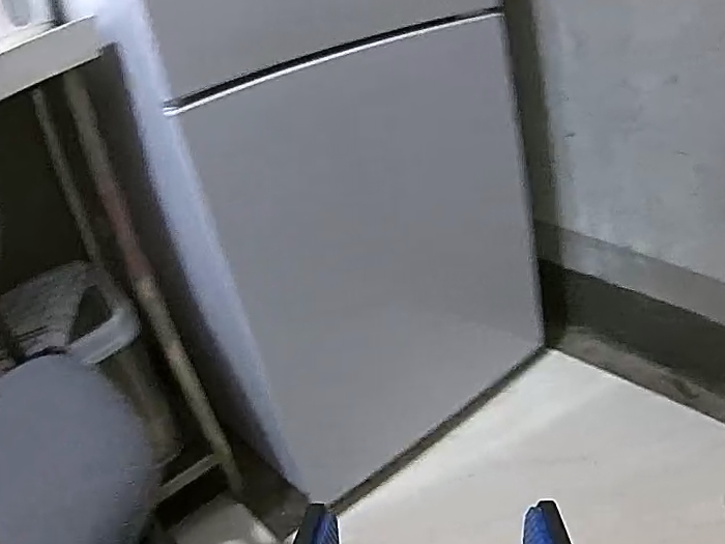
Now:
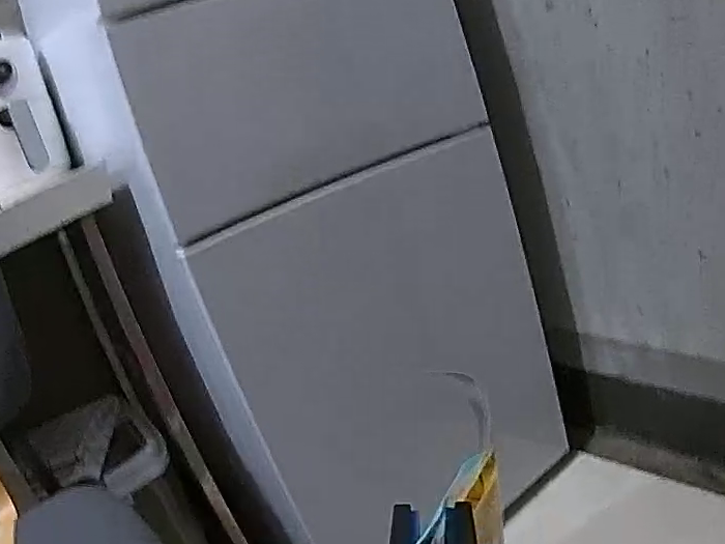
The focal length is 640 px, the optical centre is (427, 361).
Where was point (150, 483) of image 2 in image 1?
[117, 353]
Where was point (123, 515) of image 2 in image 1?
[91, 386]
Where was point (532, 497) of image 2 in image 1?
[501, 390]
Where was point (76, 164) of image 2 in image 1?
[62, 19]
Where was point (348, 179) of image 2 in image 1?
[350, 49]
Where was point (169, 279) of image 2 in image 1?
[151, 139]
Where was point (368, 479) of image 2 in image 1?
[347, 356]
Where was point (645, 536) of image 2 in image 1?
[613, 440]
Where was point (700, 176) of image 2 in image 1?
[709, 90]
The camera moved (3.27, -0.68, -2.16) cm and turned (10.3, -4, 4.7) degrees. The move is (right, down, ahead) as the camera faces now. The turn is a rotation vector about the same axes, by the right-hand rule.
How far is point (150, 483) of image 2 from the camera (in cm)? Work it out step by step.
Match in image 1: (117, 353)
Lens distortion: too large to triangulate
Depth by eye ≈ 81.8 cm
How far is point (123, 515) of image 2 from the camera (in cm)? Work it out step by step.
Match in image 1: (91, 386)
Lens distortion: too large to triangulate
Depth by eye ≈ 46.5 cm
